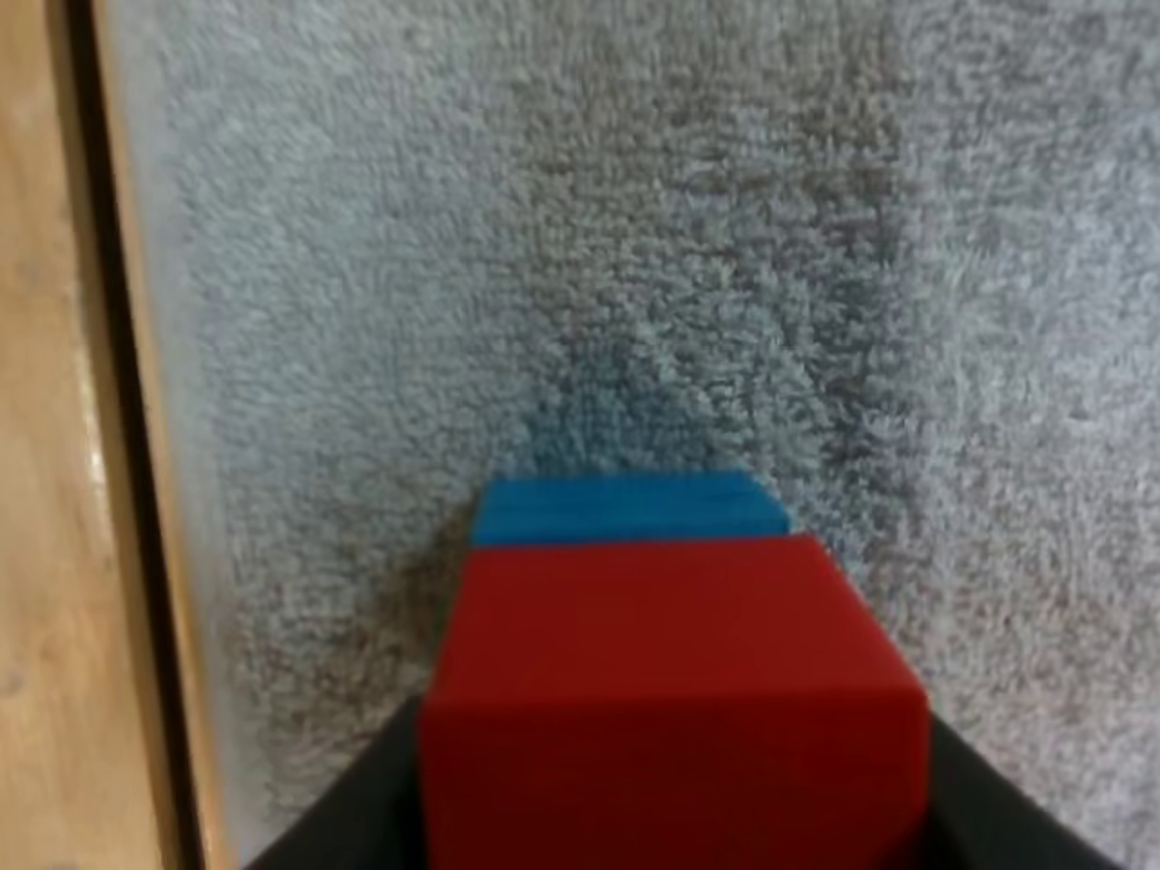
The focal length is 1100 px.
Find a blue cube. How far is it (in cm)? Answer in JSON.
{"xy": [629, 508], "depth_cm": 13.9}
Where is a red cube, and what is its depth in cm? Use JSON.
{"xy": [675, 698], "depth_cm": 8.3}
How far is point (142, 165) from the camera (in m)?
0.162
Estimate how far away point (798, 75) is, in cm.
16.6
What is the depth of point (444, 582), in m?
0.173
